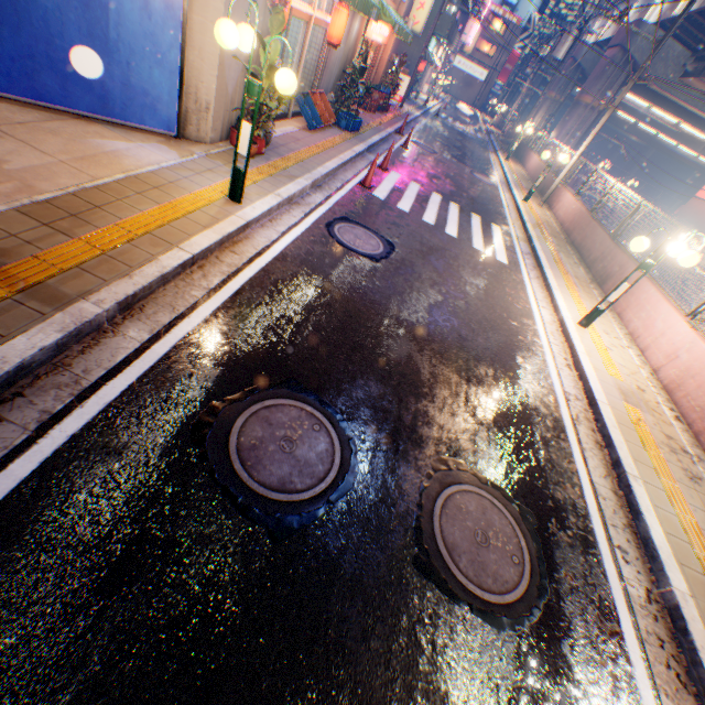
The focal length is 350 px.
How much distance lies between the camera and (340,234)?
6875mm

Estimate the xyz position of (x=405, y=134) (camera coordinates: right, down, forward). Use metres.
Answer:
(2.68, -10.91, 17.67)

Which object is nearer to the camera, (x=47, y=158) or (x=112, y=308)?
(x=112, y=308)

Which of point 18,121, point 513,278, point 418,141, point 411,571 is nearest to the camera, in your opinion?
point 411,571

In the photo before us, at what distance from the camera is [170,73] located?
18.7 ft

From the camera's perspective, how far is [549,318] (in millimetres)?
7863

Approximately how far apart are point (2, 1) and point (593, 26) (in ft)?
163

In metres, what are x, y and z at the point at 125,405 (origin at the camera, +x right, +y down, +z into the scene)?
(-1.92, 0.45, 2.97)

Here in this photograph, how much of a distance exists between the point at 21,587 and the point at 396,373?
12.2 ft

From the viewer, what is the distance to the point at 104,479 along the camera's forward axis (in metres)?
2.54

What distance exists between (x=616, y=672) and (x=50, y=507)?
15.1 ft

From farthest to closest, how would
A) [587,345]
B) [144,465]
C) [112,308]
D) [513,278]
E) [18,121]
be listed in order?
[513,278] > [587,345] > [18,121] > [112,308] > [144,465]

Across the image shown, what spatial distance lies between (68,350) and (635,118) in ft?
167

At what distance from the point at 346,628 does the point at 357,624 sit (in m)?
0.09

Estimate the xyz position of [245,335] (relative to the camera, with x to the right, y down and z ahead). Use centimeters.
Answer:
(-123, -20, 405)

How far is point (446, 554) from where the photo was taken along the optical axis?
3135 millimetres

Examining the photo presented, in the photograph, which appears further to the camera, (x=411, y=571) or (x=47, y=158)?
(x=47, y=158)

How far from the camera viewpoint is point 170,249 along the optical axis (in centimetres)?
427

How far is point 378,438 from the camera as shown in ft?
12.3

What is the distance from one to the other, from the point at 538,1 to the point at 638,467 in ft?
352

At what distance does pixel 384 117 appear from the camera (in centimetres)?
1758

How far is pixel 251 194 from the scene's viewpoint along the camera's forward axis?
6.12 m

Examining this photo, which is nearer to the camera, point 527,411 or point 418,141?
point 527,411
